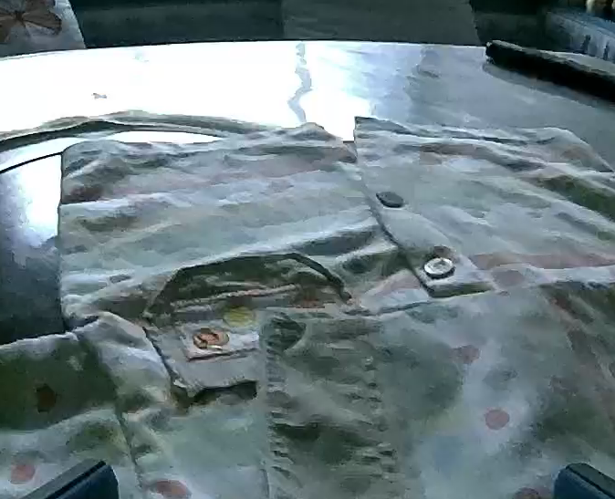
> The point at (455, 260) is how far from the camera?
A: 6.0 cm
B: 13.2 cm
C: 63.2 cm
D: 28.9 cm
D
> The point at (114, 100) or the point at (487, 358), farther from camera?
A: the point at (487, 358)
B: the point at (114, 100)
B
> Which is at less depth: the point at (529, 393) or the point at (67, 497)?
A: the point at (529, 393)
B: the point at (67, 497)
B
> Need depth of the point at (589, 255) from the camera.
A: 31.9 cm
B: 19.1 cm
A
